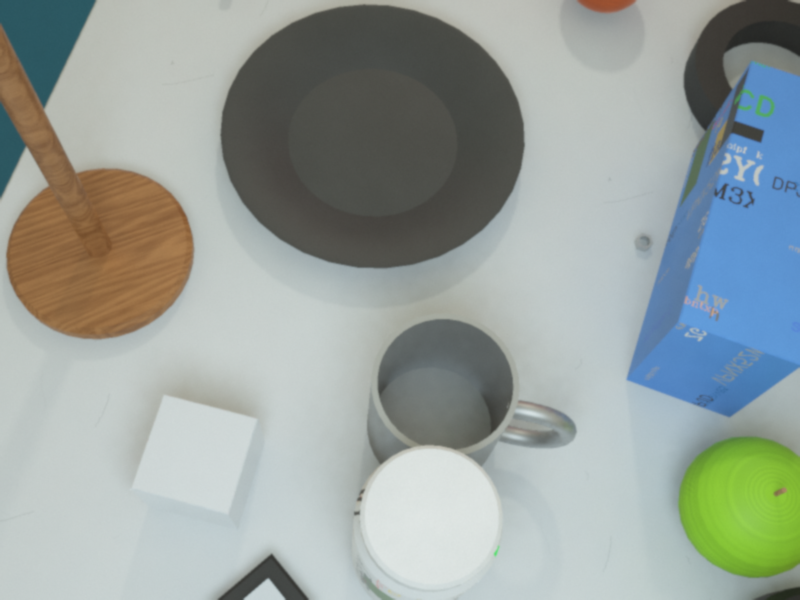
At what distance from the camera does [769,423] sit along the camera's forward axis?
0.58 m

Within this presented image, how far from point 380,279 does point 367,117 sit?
110mm

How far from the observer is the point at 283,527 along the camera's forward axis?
541mm

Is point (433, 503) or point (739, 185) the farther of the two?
point (739, 185)

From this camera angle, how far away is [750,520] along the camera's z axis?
0.49m

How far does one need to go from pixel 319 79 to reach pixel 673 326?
282 mm

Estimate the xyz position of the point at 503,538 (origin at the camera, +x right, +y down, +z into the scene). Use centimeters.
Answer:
(5.7, 13.0, 54.5)

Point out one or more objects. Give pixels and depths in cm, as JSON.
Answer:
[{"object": "plate", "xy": [372, 136], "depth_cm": 62.9}, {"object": "jar", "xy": [425, 526], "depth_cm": 42.8}]

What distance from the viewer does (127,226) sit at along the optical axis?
0.59 m

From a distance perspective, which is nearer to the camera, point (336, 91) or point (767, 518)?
point (767, 518)

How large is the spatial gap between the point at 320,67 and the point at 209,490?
0.29 m

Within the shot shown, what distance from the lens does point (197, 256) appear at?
0.60 meters

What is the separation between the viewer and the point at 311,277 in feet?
1.95

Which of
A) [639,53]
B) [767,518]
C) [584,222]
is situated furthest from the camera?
[639,53]

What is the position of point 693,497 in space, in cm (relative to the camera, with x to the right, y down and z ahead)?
(15.1, 10.1, 51.2)

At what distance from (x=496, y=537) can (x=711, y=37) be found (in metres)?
0.38

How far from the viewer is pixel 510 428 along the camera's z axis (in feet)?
1.78

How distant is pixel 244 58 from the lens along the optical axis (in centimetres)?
65.0
